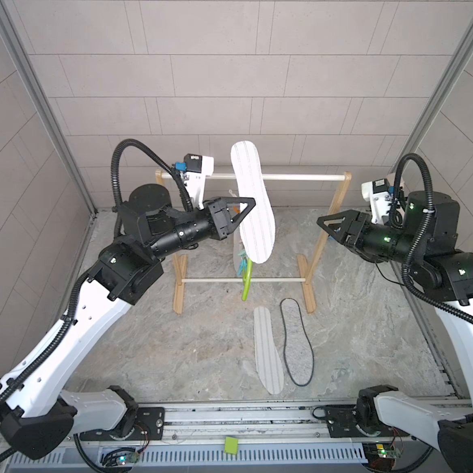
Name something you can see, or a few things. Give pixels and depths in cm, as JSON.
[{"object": "dark grey felt insole", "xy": [299, 352], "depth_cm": 85.3}, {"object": "green sticky block", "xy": [230, 444], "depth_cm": 69.6}, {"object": "aluminium base rail", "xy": [261, 425], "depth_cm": 74.5}]
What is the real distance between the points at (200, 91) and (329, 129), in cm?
44.0
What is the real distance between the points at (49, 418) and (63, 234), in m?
0.786
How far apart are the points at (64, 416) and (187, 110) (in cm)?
84.5
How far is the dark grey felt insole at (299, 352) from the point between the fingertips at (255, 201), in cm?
53.1
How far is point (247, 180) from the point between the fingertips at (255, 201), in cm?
4.1
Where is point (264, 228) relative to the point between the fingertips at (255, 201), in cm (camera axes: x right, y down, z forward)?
1.7, 4.7, 1.3
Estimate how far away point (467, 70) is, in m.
0.816
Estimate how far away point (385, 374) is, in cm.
81.9
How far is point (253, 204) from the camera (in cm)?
53.3
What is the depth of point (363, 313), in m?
0.941
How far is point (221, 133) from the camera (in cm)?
101.5
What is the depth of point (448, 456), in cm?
44.4
